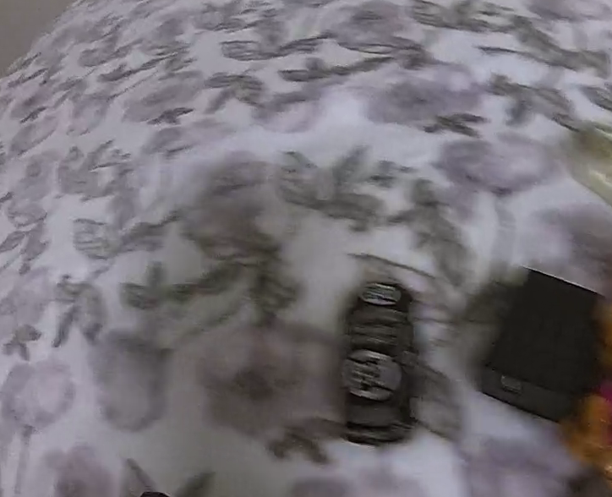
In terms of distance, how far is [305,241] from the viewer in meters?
0.27

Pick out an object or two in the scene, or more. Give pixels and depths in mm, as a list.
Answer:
- flowered cloth (250, 175): 313 mm

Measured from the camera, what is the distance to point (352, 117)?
1.028 feet

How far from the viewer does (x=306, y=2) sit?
0.43 m

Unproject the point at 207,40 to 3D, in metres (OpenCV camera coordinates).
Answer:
(-0.092, -0.187, 0.435)

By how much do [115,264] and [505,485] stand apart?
0.825 ft

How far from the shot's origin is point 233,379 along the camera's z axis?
241 mm

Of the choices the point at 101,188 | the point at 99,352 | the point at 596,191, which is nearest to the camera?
the point at 596,191

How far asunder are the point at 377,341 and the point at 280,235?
0.325ft

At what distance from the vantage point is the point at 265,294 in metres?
0.26

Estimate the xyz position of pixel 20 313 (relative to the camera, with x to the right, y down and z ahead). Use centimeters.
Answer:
(-19.8, 3.4, 31.8)

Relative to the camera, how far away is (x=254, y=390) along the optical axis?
9.22 inches

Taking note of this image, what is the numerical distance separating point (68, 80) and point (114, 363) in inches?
14.21

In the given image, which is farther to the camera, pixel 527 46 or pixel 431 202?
pixel 527 46

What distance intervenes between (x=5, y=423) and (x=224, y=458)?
16.2 centimetres

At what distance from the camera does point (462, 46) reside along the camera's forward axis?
334 mm

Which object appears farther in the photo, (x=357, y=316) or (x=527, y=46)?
(x=527, y=46)

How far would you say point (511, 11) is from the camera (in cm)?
35.0
